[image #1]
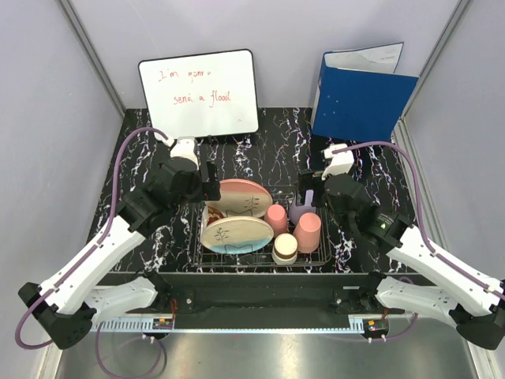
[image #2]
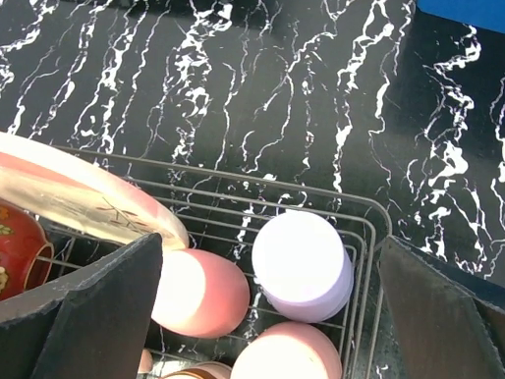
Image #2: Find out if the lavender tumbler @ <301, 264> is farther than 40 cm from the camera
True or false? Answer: false
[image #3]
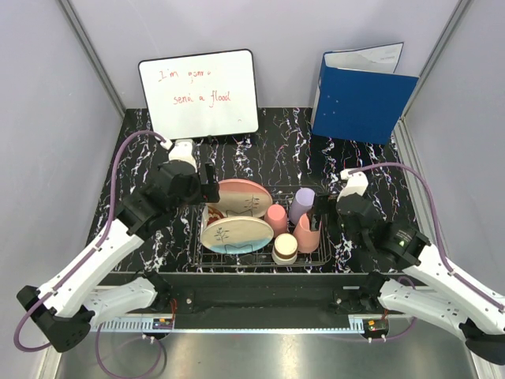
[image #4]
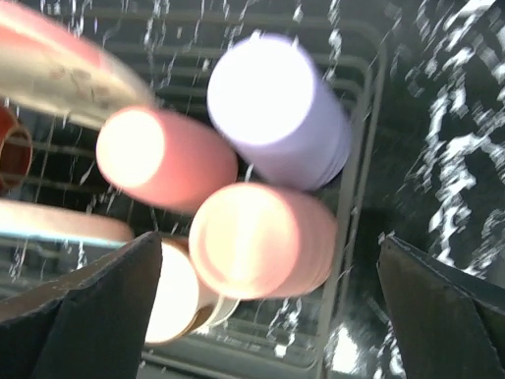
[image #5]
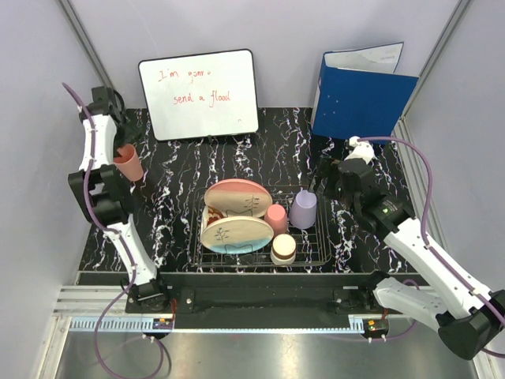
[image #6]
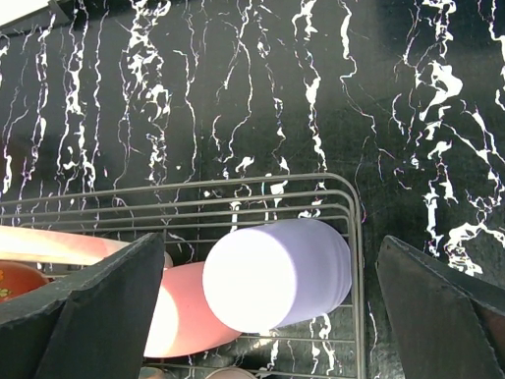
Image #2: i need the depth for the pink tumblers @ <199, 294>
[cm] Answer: From where the picture was taken, the pink tumblers @ <199, 294> are about 28 cm away.
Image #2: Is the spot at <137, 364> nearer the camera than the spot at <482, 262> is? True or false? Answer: true
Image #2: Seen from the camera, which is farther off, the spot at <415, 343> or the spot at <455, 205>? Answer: Between the spot at <415, 343> and the spot at <455, 205>, the one lying at greater depth is the spot at <455, 205>.
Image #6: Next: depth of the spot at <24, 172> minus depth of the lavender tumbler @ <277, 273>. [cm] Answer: The front-to-back separation from the lavender tumbler @ <277, 273> back to the spot at <24, 172> is 31 cm.
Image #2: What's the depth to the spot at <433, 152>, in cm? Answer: Along the camera's viewing axis, the spot at <433, 152> is 42 cm out.
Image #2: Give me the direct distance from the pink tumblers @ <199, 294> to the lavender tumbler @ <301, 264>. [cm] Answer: The distance of the pink tumblers @ <199, 294> from the lavender tumbler @ <301, 264> is about 8 cm.
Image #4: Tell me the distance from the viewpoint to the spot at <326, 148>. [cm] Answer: The distance from the camera to the spot at <326, 148> is 25 cm.
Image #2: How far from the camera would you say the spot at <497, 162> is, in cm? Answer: Measured from the camera, the spot at <497, 162> is 40 cm away.
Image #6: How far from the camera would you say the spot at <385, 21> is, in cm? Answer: Measured from the camera, the spot at <385, 21> is 38 cm away.
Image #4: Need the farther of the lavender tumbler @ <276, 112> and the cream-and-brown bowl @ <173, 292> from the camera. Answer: Of the lavender tumbler @ <276, 112> and the cream-and-brown bowl @ <173, 292>, the one sitting further away is the cream-and-brown bowl.
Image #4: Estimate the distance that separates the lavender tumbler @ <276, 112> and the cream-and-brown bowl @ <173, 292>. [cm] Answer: The 3D distance between the lavender tumbler @ <276, 112> and the cream-and-brown bowl @ <173, 292> comes to 14 cm.
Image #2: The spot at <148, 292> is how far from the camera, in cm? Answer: The image puts the spot at <148, 292> at a depth of 14 cm.
